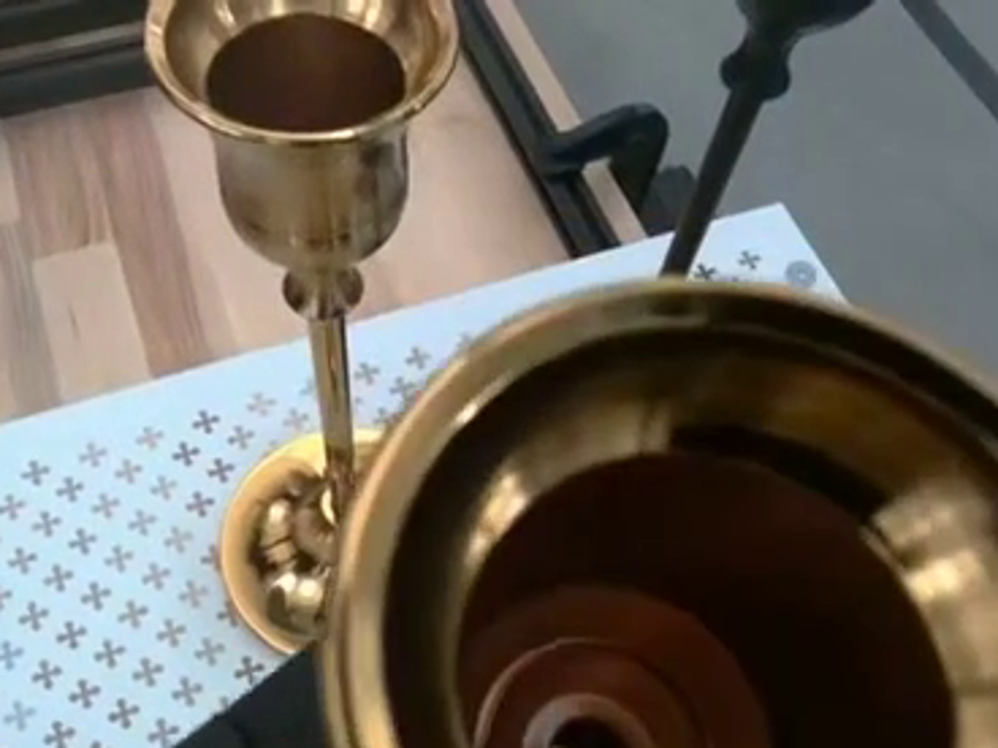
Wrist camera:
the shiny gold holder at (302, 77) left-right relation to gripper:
left
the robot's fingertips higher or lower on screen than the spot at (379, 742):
higher
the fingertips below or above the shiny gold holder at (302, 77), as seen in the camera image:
below
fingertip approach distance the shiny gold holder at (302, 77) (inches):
0.7
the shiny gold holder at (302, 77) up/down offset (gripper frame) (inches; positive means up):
2.6
